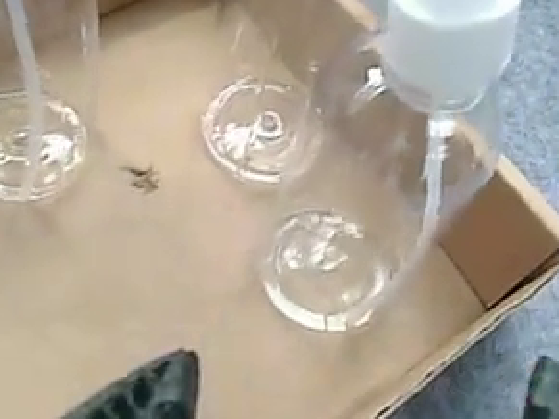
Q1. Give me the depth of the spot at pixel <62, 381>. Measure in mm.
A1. 225 millimetres

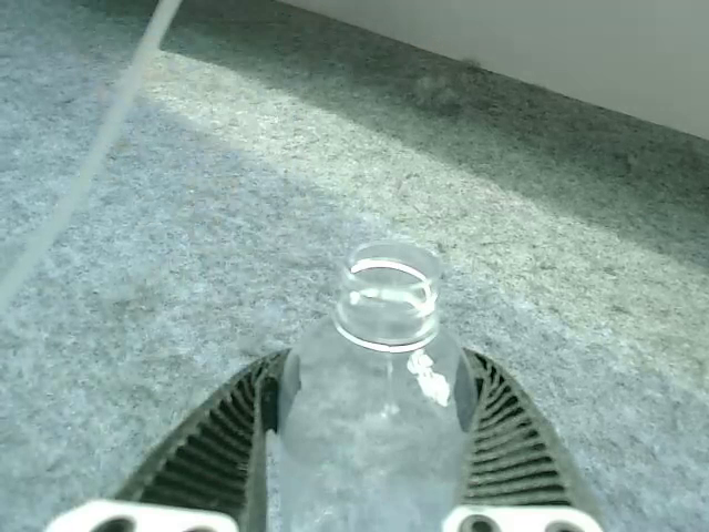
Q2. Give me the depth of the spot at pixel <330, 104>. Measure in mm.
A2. 385 millimetres

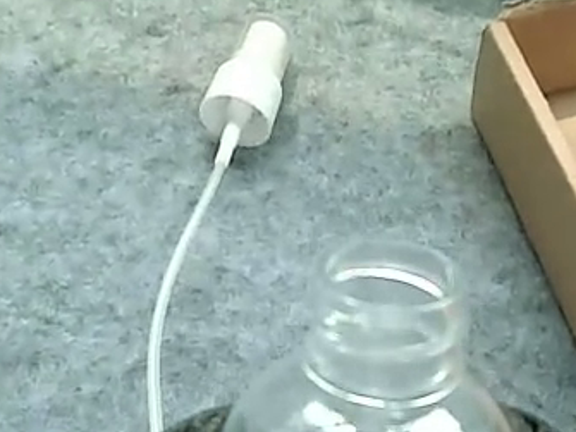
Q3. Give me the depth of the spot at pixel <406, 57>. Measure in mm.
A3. 274 millimetres

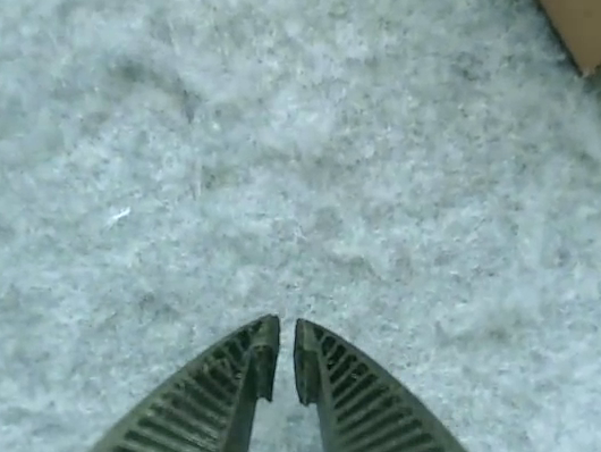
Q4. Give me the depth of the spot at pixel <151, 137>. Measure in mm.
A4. 149 millimetres

